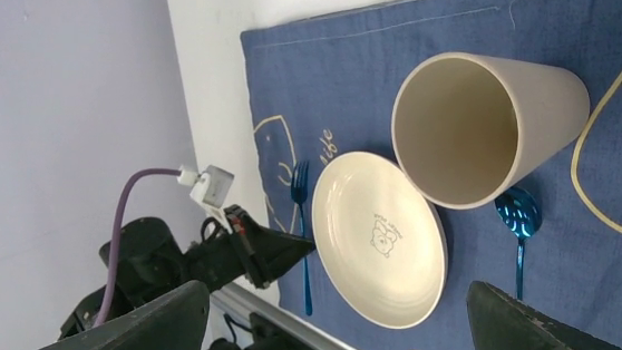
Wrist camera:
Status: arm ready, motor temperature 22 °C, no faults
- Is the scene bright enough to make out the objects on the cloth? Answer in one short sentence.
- Yes, the scene is lit well enough to see the objects clearly.
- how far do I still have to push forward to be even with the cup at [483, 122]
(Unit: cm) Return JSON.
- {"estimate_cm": 17.9}
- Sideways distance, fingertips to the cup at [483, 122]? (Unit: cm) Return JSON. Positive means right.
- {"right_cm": 10.2}
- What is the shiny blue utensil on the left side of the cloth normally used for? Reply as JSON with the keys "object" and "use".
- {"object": "fork", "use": "picking up and eating food"}
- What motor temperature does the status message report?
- 22 °C
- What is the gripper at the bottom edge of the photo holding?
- Nothing, its fingers are empty
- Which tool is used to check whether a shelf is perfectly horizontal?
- A spirit level
